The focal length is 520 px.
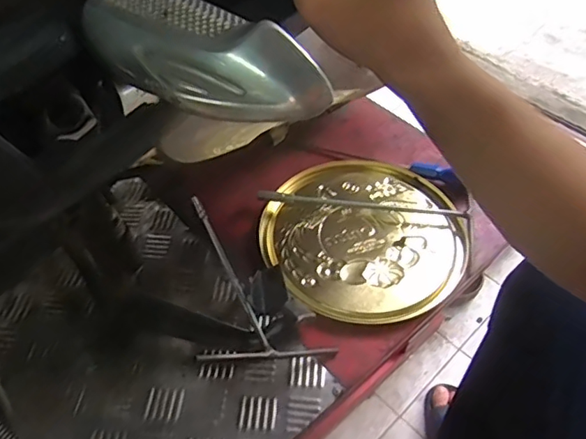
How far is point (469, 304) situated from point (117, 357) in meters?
0.791

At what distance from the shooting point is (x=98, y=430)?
1.667ft

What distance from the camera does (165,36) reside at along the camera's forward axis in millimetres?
193

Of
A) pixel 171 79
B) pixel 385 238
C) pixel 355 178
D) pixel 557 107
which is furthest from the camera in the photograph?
pixel 557 107

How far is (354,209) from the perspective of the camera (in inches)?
26.88

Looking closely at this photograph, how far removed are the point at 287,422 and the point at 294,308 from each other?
11.6 cm

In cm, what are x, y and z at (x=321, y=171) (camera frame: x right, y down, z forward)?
(4.0, -6.8, 73.8)

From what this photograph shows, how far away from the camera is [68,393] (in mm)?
528

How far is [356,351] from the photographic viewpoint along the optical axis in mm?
568

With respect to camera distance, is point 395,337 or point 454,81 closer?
point 454,81

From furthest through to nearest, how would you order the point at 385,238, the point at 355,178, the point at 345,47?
the point at 355,178
the point at 385,238
the point at 345,47

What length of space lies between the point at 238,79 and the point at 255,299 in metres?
0.434

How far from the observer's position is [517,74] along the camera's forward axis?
5.683 feet

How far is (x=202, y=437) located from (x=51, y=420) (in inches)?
5.93

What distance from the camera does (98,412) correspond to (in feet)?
1.704

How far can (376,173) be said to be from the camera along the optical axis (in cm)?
73.5

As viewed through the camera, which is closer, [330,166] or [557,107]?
[330,166]

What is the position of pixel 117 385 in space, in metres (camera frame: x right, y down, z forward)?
(-0.183, 0.173, 0.539)

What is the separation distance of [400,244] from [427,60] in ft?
1.429

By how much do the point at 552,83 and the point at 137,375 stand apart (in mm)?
1669

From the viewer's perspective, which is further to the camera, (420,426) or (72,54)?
(420,426)

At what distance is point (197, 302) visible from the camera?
1.974 feet

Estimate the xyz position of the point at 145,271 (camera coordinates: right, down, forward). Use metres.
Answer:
(-0.177, 0.062, 0.621)
